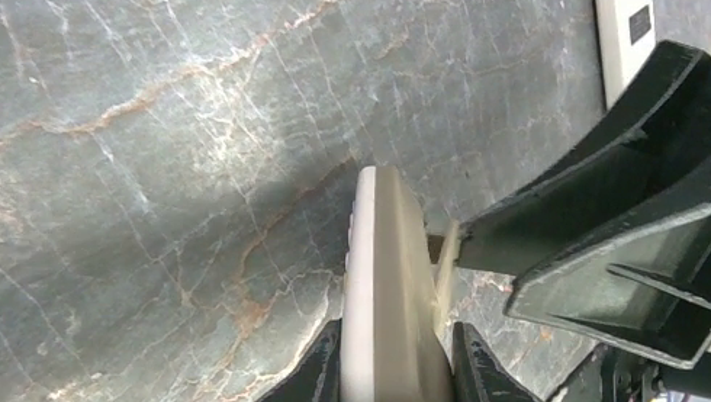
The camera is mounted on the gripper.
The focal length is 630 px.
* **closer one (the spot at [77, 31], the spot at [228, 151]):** spot at [77, 31]
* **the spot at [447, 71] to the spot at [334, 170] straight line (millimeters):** 77
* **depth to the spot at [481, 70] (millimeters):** 283
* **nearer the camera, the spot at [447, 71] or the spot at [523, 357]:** spot at [447, 71]
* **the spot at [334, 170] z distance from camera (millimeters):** 221
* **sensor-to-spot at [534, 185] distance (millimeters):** 212
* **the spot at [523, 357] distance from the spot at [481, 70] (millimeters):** 154
